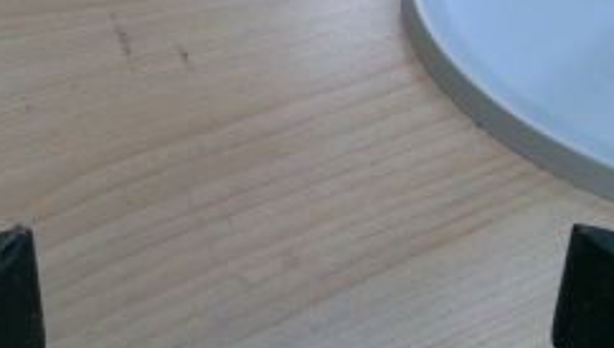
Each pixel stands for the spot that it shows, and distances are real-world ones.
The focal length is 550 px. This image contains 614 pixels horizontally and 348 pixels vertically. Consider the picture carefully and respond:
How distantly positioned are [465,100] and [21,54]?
174 mm

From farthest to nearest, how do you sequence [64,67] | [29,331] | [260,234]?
[64,67], [260,234], [29,331]

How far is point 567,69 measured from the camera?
0.724 feet

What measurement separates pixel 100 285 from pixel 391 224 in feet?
0.304

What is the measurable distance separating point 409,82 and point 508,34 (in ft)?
0.143

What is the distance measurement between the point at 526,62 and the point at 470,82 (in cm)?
2.7

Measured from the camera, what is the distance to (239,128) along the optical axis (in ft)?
0.656

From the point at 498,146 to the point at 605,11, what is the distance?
0.086 m

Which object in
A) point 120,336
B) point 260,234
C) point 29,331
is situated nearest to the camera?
point 29,331

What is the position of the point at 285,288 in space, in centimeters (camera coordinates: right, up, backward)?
(-0.7, -3.4, -16.1)

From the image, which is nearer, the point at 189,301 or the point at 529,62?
the point at 189,301

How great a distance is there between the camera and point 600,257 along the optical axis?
89 millimetres

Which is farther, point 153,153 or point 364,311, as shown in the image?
point 153,153

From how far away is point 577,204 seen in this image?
19.4 centimetres

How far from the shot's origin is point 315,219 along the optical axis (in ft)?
0.585

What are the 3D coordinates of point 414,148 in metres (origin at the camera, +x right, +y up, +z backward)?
(0.037, 0.009, -0.202)

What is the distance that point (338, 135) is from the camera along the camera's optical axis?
202 mm

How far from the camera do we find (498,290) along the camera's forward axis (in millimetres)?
169

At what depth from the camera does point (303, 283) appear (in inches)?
6.43

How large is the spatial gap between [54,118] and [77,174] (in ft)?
0.096

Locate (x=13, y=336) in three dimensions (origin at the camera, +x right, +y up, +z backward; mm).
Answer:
(-43, -24, -74)

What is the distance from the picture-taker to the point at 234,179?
0.608 feet
